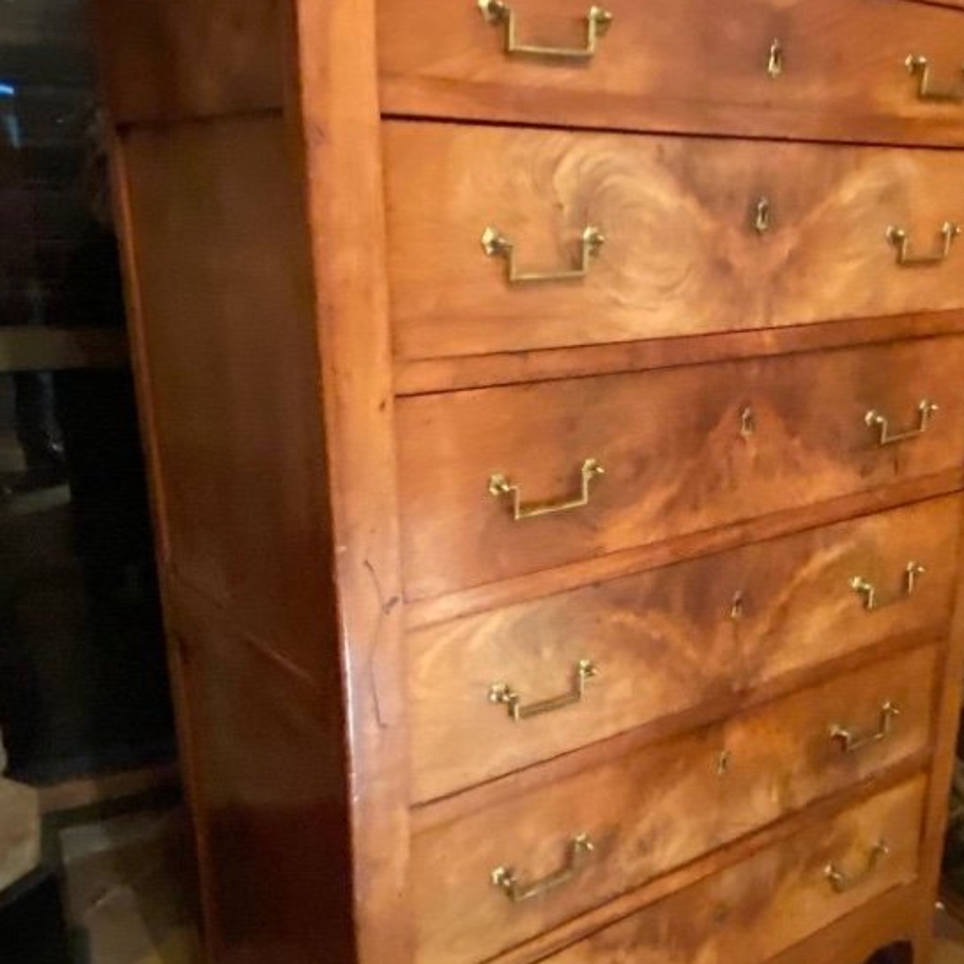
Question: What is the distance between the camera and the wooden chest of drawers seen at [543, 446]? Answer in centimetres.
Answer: Roughly 123.9cm

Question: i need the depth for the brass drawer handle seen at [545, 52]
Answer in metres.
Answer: Roughly 1.136m

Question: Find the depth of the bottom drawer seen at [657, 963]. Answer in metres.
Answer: Roughly 1.547m

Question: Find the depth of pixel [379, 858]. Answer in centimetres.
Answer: Roughly 124.3cm

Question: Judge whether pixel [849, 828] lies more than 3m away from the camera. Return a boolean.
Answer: False

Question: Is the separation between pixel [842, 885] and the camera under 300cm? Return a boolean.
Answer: True

